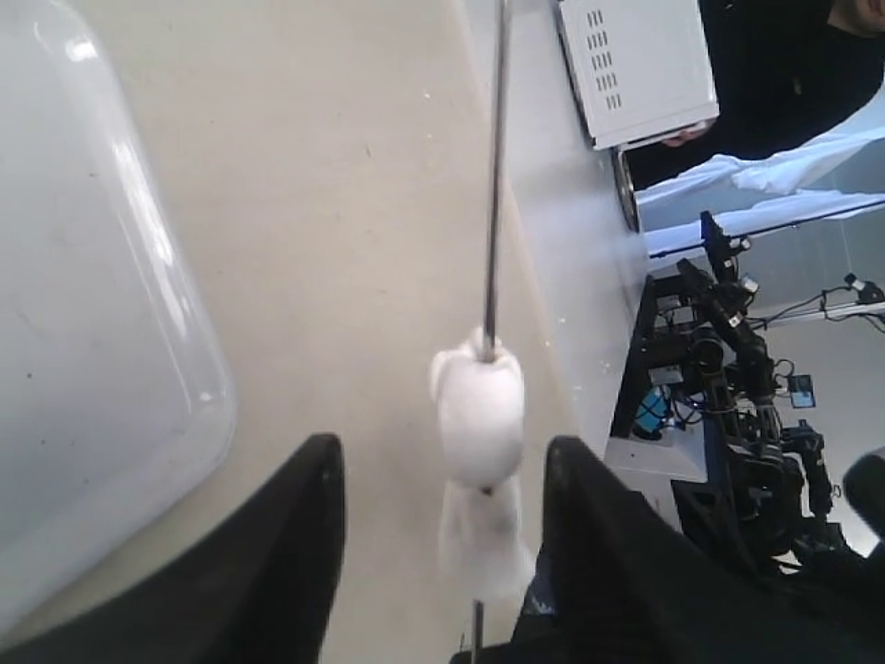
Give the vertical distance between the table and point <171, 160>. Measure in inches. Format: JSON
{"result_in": 0.0}
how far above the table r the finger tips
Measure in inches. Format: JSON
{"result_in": 6.3}
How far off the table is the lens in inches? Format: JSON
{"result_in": 8.3}
